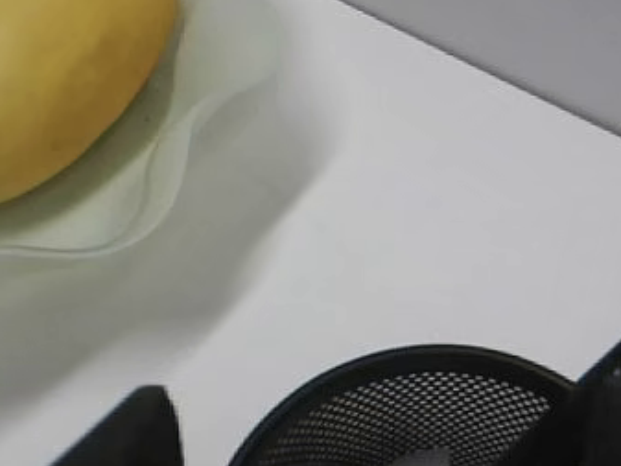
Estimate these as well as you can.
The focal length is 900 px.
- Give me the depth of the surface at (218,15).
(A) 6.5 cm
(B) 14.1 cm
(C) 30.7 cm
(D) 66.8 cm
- C
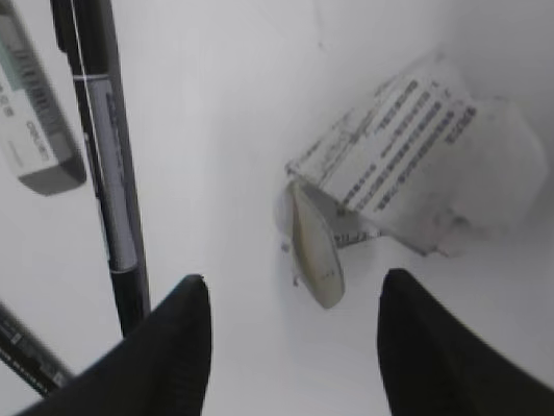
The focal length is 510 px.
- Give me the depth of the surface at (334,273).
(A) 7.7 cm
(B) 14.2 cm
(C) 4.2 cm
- B
